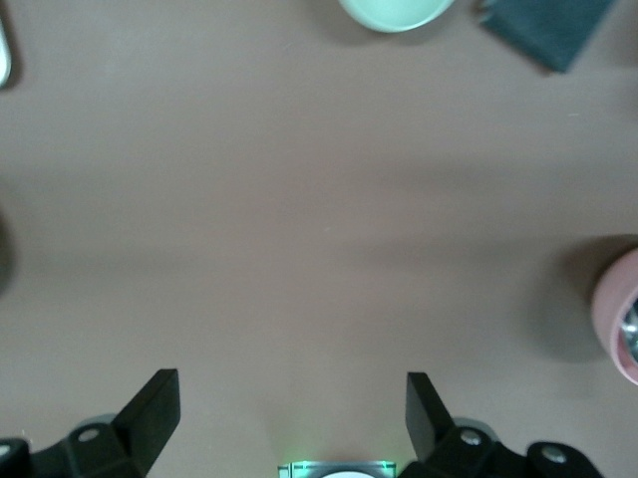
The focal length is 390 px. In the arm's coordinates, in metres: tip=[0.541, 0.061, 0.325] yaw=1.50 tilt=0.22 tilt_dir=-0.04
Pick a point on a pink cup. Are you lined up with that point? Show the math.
Pink cup: pixel (618, 314)
Spot straight below the gripper: (307, 201)
Gap right in the picture ~ 0.352 m
Gap up in the picture ~ -0.117 m
Picture right, in the arm's axes = (cos(yaw), sin(yaw)) = (cos(1.50), sin(1.50)) = (0.071, 0.997)
Picture up, in the arm's axes = (-sin(yaw), cos(yaw)) = (-0.997, 0.071)
Move = gap right * picture right + gap up * picture up = 0.352 * (0.071, 0.997) + (-0.117) * (-0.997, 0.071) = (0.142, 0.343) m
New position = tip + move = (0.541, 0.061) + (0.142, 0.343) = (0.683, 0.404) m
Length of the move = sqrt(0.142**2 + 0.343**2) = 0.371 m
Lined up (within 0.02 m)? 0.371 >= 0.02, so no
